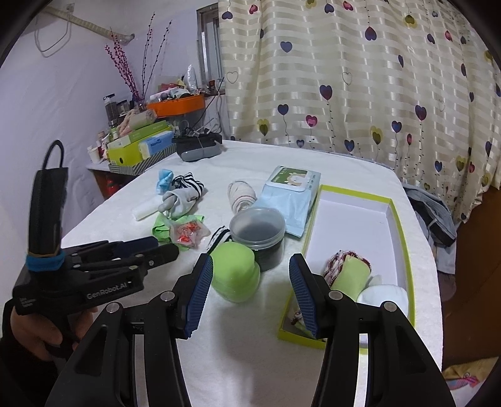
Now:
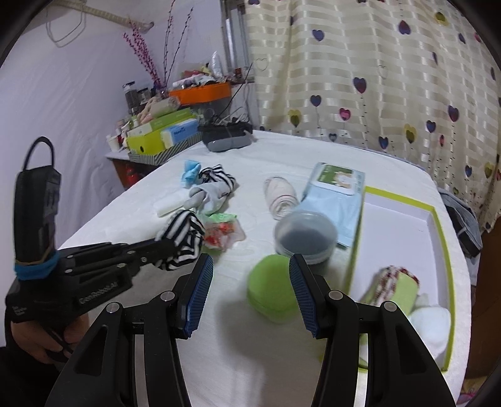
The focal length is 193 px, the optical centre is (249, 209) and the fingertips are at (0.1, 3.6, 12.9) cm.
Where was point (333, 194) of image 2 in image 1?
[284, 192]
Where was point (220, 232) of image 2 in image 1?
[190, 230]
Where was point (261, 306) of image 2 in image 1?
[226, 288]
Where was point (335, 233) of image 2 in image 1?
[284, 224]
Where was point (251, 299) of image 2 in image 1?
[215, 282]
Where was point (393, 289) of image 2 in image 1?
[340, 269]
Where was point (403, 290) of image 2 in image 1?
[352, 271]
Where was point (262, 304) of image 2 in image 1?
[227, 286]
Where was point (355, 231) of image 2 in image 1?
[306, 223]
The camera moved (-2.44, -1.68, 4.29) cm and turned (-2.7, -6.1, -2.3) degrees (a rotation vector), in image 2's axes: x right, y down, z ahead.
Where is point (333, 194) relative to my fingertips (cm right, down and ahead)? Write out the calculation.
Same point in image 1: (284, 192)
Lens distortion: too large to triangulate
Depth by eye: about 23.1 cm
Right of the camera: about 10.7 cm
Down from the camera: about -2.0 cm
From the fingertips = (right, down, depth) - fingertips = (10.7, -2.0, 23.1) - (0.1, 3.6, 12.9) = (10.6, -5.6, 10.2) cm
Is that point where the fingertips would close? no
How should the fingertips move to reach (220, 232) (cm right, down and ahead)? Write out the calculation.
Same point in image 1: (190, 230)
Lens distortion: small
Corrected for the turn = (190, 230) rotated by (2.7, 6.1, 2.3) degrees = (211, 218)
Disparity in y = 218 - 232 = -14 px
Pixels from centre = 218 - 209 = 9 px
Depth = (focal length * move down - pixels from centre * move ahead) / disparity = (193 * (-1.68) - 9 * 4.29) / (-14) = (-324.24 - 38.61) / (-14) = -362.85 / (-14) = 25.9 cm
Right of the camera = (x - centre x) * depth / focal length = (220 - 249) * 25.9 / 193 = -3.9 cm
Down from the camera = (y - centre y) * depth / focal length = (232 - 209) * 25.9 / 193 = 3.1 cm
From the fingertips = (right, down, depth) - fingertips = (-3.9, 3.1, 25.9) - (0.1, 3.6, 12.9) = (-4.0, -0.5, 13.0) cm
Is that point where the fingertips would close? no
